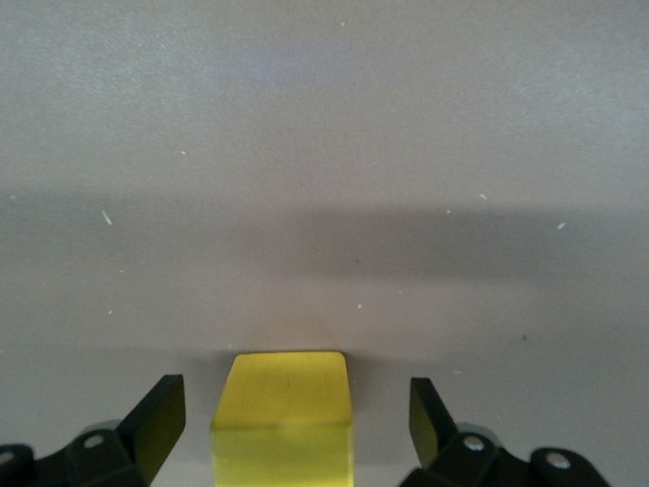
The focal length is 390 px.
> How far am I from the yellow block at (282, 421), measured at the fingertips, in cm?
About 3.0 cm from the yellow block at (282, 421).
